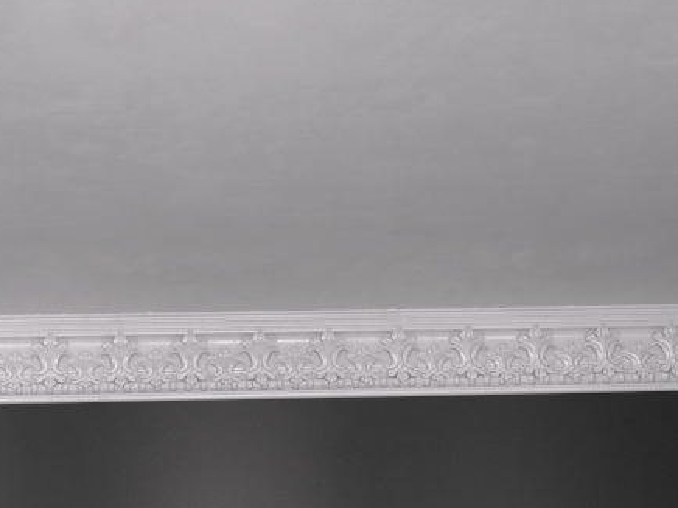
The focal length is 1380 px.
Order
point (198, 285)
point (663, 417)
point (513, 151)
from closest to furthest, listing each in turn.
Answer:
point (513, 151)
point (198, 285)
point (663, 417)

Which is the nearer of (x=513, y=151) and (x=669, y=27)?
(x=669, y=27)

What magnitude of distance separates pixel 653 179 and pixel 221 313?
6.64 feet

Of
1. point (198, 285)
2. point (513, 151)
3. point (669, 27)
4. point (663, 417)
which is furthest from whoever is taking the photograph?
point (663, 417)

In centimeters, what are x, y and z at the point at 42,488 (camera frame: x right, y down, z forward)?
(-131, 104, 598)

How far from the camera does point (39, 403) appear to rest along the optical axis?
20.2 feet

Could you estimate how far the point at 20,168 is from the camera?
16.7 ft

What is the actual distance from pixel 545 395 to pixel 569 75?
6.79 feet

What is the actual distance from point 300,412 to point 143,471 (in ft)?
2.51

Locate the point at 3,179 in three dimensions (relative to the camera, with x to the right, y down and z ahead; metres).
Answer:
(-1.26, -0.28, 5.14)

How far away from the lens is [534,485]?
624 cm

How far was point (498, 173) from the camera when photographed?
5375mm

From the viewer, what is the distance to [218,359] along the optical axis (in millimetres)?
6293

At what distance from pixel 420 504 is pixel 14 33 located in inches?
114

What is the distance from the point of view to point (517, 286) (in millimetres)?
6296

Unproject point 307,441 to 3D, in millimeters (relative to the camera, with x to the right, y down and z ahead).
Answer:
(-145, 852, 6213)

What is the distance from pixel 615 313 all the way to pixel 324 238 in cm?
161

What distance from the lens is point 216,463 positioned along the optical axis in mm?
6119

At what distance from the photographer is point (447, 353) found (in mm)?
6444

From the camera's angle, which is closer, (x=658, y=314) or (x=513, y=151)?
(x=513, y=151)

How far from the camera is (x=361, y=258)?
5.94 m

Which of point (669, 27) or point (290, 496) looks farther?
point (290, 496)

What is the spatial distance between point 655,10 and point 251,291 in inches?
92.4
